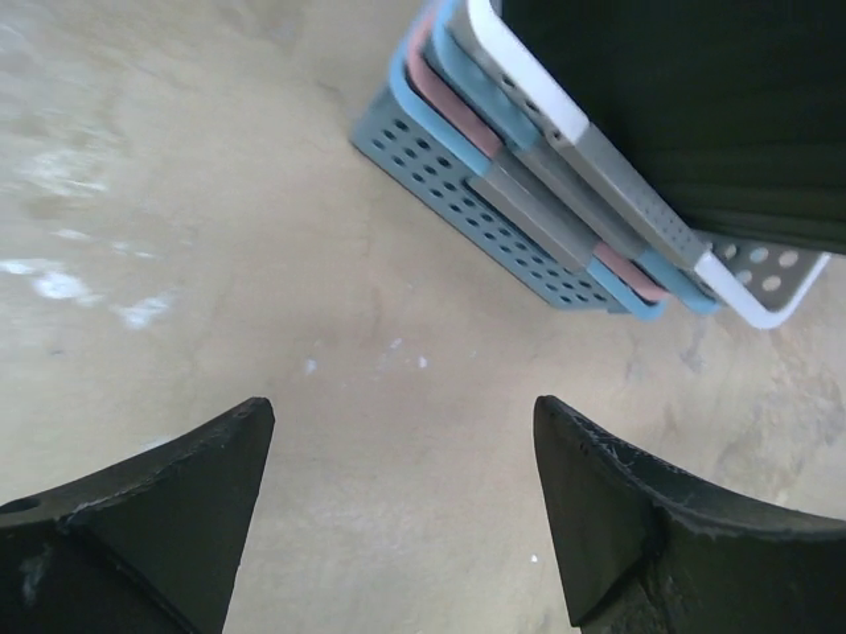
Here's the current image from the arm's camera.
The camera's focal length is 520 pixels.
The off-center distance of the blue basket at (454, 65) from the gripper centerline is two centimetres right.
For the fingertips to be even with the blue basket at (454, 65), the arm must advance thirteen centimetres.
